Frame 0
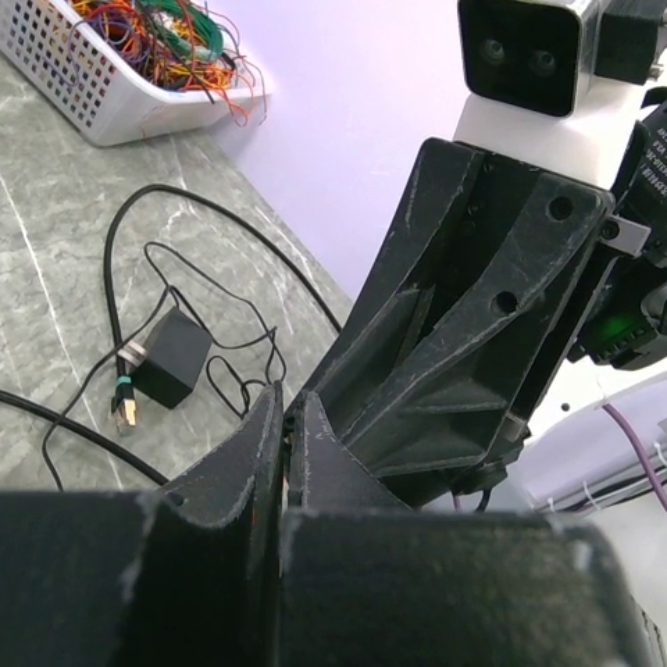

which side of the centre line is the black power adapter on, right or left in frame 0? left
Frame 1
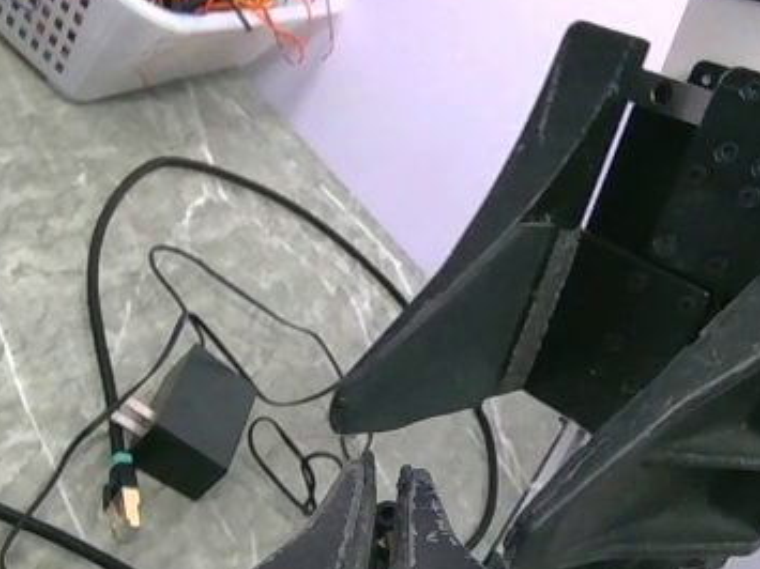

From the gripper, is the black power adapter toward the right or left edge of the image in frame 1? left
